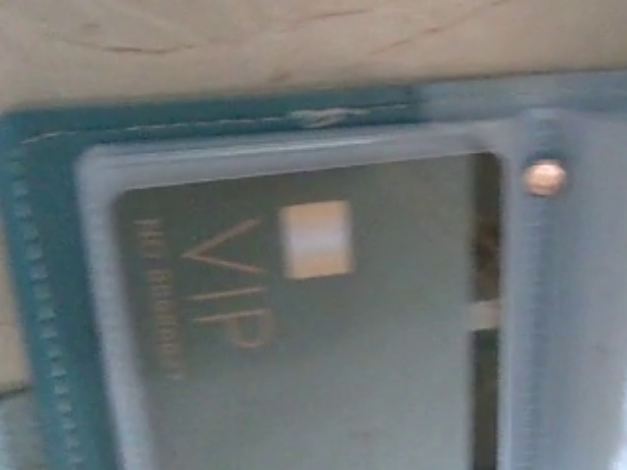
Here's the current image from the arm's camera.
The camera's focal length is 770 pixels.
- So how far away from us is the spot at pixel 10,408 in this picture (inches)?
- Close to 4.7 inches.
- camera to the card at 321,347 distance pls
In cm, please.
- Depth: 11.5 centimeters.
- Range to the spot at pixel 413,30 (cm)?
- It's 10.9 centimeters away.
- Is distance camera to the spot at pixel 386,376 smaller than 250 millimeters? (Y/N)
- Y
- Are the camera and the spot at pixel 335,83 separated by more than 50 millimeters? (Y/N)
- Y
